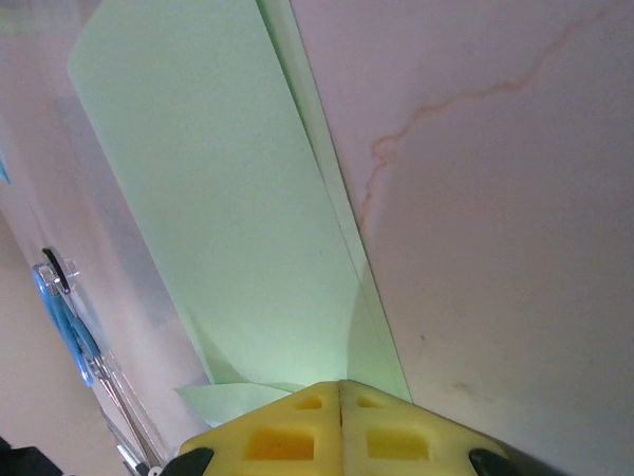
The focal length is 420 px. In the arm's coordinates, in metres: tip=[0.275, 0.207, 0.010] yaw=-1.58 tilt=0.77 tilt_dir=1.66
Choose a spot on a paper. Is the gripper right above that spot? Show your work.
Paper: at (211, 159)
Where the gripper would land: (344, 400)
Offset right in the picture ≈ -0.042 m
Offset up in the picture ≈ 0.048 m
Picture right, in the arm's axes = (cos(yaw), sin(yaw)) = (cos(-1.58), sin(-1.58)) = (-0.009, -1.000)
Picture up, in the arm's axes = (-sin(yaw), cos(yaw)) = (1.000, -0.009)
Move = offset right × picture right + offset up × picture up = -0.042 × (-0.009, -1.000) + 0.048 × (1.000, -0.009) = (0.048, 0.042) m
Target = tip + move = (0.275, 0.207) + (0.048, 0.042) = (0.323, 0.249) m
Distance to move = √(0.048² + 0.042²) = 0.064 m
Lined up (within 0.02 m)? 0.064 ≥ 0.02, so no
